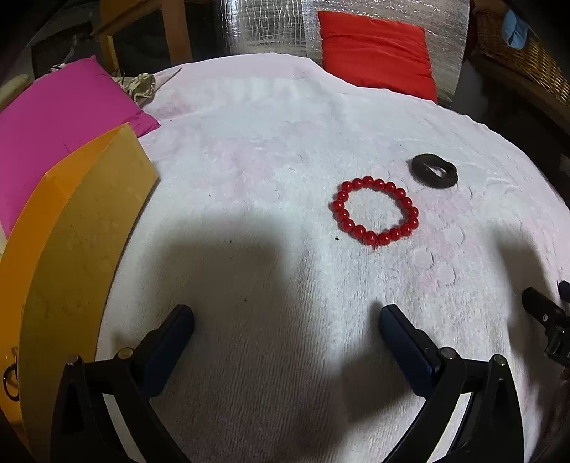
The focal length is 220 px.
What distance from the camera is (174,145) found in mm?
227

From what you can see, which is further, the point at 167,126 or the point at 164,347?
the point at 167,126

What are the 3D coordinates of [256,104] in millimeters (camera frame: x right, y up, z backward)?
(-47, 234, -309)

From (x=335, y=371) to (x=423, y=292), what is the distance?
69mm

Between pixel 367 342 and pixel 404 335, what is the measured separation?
0.078 ft

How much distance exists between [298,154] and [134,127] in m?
0.328

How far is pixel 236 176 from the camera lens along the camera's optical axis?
0.174 metres

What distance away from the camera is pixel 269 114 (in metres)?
0.267

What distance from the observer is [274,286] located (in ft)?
0.386

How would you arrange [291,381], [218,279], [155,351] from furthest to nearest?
[218,279]
[291,381]
[155,351]

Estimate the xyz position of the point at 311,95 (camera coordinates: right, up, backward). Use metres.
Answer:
(0.046, 0.253, -0.306)

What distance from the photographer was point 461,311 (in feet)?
0.317

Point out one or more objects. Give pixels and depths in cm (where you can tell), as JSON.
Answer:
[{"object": "orange box", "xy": [78, 228]}, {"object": "magenta cushion", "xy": [61, 118]}, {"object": "black band bracelet", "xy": [434, 170]}, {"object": "red bead bracelet", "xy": [375, 212]}, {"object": "pale pink towel", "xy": [271, 150], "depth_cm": 19.7}, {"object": "red cushion", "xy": [376, 53]}]

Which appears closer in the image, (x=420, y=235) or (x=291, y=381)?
(x=291, y=381)

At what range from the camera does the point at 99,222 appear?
0.105 m

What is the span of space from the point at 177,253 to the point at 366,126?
0.817 feet

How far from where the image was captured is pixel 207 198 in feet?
0.527

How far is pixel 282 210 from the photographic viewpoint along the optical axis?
0.150 meters
